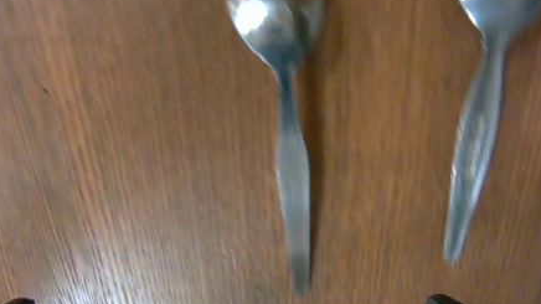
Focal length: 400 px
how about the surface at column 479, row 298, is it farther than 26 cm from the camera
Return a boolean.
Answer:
False
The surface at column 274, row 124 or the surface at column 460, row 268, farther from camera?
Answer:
surface at column 460, row 268
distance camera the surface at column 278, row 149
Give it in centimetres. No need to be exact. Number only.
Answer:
15
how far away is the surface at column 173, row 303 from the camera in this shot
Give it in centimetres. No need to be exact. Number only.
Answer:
17
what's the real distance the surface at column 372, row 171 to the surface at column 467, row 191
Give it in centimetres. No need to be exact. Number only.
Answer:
4
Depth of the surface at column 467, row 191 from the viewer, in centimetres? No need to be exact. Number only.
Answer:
16
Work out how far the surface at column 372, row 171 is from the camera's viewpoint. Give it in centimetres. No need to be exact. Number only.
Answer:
16
